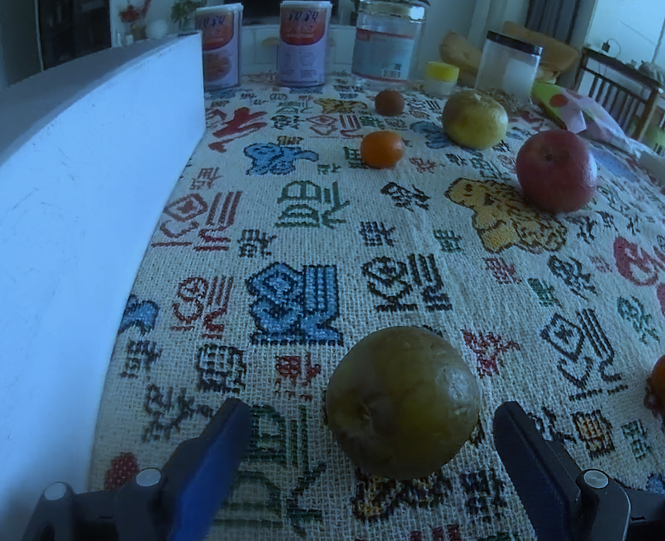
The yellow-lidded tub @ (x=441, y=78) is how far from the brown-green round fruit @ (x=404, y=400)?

Around 0.480 meters

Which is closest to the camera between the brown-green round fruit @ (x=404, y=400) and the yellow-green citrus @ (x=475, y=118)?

The brown-green round fruit

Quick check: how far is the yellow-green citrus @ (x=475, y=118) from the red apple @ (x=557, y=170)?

Around 0.104 meters

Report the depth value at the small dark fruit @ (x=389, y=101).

Around 0.353 meters

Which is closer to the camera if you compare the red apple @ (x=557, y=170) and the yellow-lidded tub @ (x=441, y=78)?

The red apple

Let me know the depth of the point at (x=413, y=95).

Around 0.446 meters

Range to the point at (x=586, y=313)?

Around 0.170 meters

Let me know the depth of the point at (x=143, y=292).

Around 0.169 meters

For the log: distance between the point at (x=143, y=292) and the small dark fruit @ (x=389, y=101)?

Around 0.307 meters

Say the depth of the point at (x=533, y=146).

Around 0.233 meters

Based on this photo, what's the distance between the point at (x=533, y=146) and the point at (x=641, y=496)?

Around 0.252 meters

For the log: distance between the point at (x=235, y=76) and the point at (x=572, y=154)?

Around 0.418 meters

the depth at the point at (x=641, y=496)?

Around 0.047 meters

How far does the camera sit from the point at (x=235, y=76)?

Around 0.431 meters

